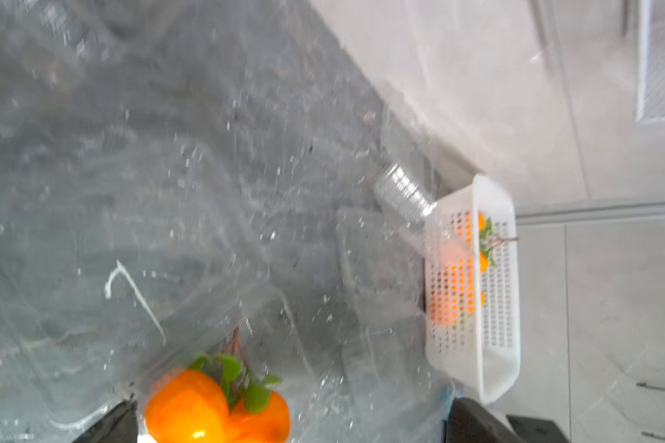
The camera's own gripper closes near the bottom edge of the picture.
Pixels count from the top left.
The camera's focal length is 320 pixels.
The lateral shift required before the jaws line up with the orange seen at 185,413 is 0.071 metres to the left.
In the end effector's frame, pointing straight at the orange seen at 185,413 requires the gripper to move down.
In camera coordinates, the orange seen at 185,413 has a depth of 0.203 metres.
